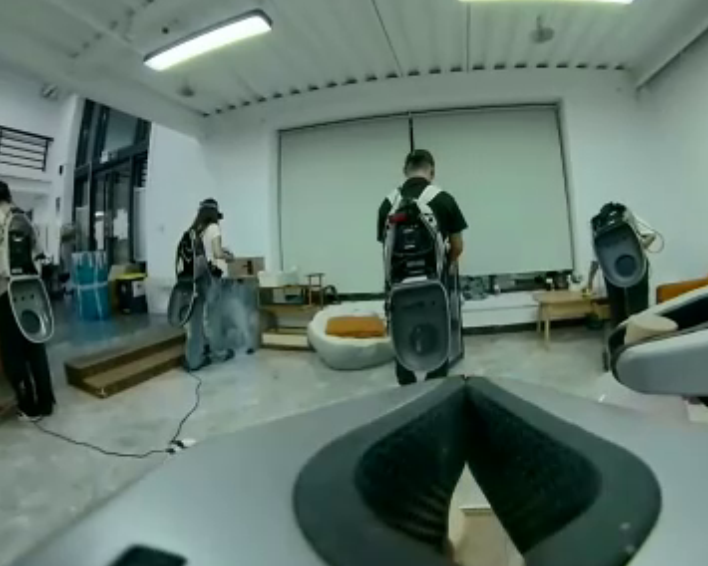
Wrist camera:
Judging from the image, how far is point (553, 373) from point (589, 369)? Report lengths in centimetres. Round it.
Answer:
Roughly 30 centimetres.
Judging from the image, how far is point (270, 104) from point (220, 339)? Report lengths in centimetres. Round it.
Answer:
Roughly 307 centimetres.
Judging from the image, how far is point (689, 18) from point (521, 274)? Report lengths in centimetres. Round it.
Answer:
Roughly 330 centimetres.
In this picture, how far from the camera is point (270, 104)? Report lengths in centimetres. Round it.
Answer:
386 centimetres, roughly.
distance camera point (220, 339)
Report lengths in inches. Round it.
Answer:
Somewhere near 144 inches.
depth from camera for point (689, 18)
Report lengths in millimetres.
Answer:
About 868 millimetres from the camera.
